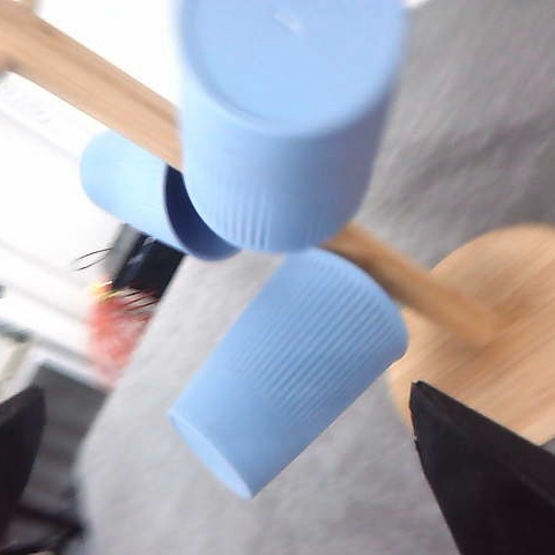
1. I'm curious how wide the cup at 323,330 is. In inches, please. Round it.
3 in
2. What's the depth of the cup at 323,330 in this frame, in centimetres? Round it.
25 cm
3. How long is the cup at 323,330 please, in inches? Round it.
5 in
